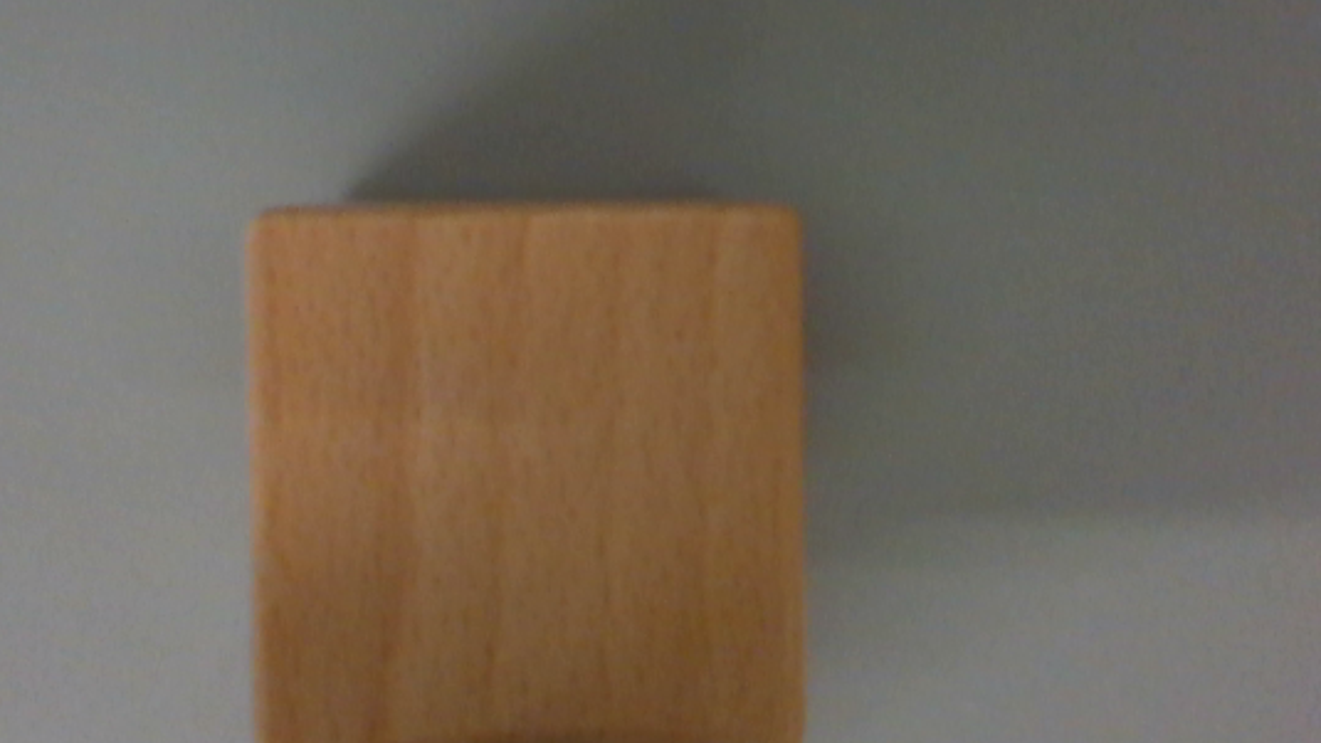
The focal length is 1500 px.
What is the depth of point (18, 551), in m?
0.163
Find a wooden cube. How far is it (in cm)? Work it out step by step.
Location: (527, 514)
Edges: (256, 486), (802, 476)
Span in pixels = √((802 - 256)² + (486 - 476)²) = 546 px
Physical span ≈ 4.3 cm
Depth = focal length × physical span / span in pixels = 1500 × 4.3 / 546 = 11.8 cm
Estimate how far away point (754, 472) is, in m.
0.119
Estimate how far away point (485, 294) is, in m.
0.119
